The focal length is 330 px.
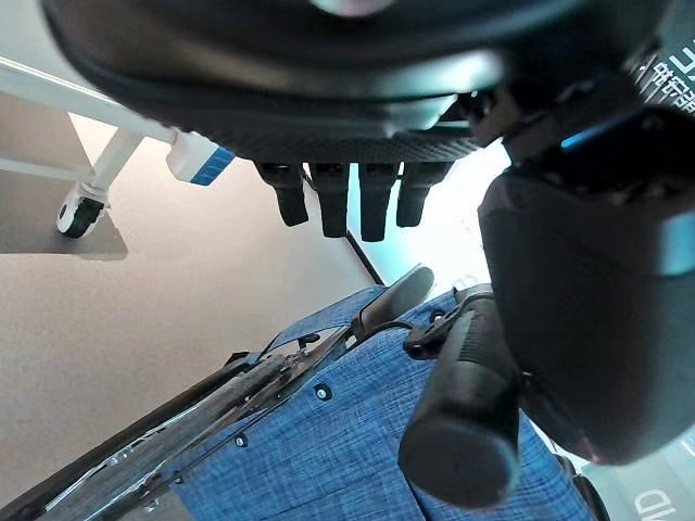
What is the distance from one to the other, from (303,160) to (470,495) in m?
0.079

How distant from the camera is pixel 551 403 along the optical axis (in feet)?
0.211

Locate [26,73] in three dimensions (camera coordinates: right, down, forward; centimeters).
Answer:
(-27.5, -16.3, 26.1)

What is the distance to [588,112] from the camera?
0.045 meters

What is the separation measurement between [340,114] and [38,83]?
371 millimetres

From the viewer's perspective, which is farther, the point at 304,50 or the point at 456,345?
the point at 456,345

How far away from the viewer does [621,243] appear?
4.3cm

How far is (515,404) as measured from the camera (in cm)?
6.8

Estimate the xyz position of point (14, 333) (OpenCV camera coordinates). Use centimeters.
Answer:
(-41.3, 7.3, 38.4)

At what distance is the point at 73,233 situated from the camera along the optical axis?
50.5 cm

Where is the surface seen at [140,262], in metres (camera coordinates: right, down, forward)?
(-0.384, -0.018, 0.567)

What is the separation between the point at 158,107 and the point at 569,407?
88mm

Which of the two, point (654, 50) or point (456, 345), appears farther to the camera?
point (456, 345)

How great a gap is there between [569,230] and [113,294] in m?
0.616

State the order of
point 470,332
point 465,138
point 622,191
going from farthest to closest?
point 470,332
point 465,138
point 622,191

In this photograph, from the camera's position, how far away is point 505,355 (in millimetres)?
82

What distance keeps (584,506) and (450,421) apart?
5.83 inches

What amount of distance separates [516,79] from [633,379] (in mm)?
47

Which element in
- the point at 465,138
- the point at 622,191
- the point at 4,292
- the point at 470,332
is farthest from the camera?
the point at 4,292

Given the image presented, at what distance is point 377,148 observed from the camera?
0.238 feet

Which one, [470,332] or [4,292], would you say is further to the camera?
[4,292]

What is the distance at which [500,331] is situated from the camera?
3.65 inches

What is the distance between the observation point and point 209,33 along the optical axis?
43mm
